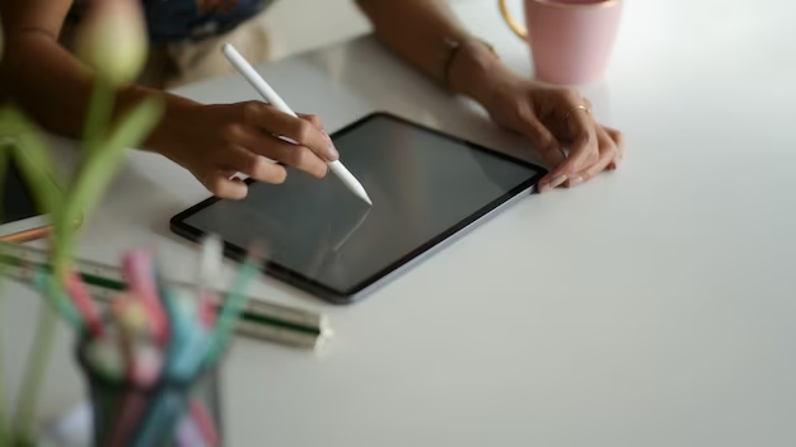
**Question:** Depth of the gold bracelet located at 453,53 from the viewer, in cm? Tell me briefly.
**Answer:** The camera is 144 cm from the gold bracelet located at 453,53.

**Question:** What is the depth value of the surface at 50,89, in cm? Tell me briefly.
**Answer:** The surface at 50,89 sits about 132 cm away.

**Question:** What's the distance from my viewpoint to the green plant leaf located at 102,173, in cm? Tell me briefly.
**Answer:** Its depth is about 78 cm.

